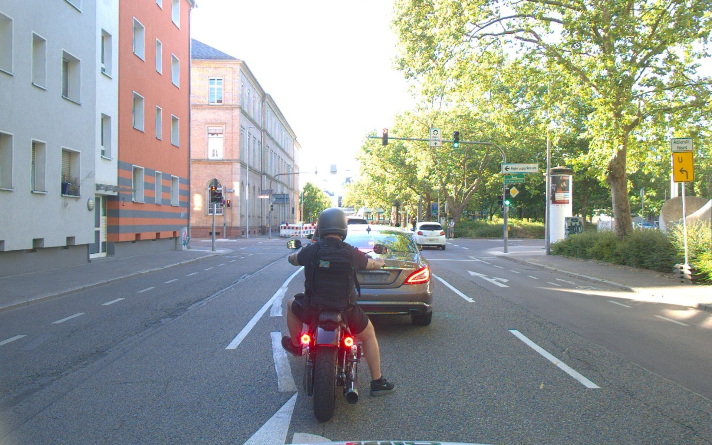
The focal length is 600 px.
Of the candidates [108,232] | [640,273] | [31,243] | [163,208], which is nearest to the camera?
[31,243]

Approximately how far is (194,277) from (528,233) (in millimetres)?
40121

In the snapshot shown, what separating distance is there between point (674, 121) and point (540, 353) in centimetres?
1753

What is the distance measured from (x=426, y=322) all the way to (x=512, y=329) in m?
1.23

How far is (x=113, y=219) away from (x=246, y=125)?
99.7ft

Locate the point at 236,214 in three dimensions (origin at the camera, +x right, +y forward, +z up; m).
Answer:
(-10.05, 48.12, 0.34)

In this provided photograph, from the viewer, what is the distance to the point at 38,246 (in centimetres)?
1646

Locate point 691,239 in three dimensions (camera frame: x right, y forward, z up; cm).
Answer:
(864, 1572, -51)

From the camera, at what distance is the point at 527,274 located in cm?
1799

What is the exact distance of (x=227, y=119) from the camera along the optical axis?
1896 inches

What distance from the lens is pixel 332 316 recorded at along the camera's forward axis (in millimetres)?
4587

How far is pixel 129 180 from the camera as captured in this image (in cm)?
2284

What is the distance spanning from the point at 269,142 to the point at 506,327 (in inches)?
2248

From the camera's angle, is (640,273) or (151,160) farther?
(151,160)

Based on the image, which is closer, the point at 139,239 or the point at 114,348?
the point at 114,348

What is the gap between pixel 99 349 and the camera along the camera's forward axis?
24.3ft

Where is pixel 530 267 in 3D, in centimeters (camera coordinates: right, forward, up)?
(599, 2132, -167)

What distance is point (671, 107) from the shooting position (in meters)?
20.9

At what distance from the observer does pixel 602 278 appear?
1658 cm

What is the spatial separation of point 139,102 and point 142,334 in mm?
18093

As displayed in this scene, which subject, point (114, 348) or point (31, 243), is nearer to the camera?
point (114, 348)

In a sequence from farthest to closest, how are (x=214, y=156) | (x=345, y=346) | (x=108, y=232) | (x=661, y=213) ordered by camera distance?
1. (x=214, y=156)
2. (x=108, y=232)
3. (x=661, y=213)
4. (x=345, y=346)

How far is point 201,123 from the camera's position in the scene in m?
48.1
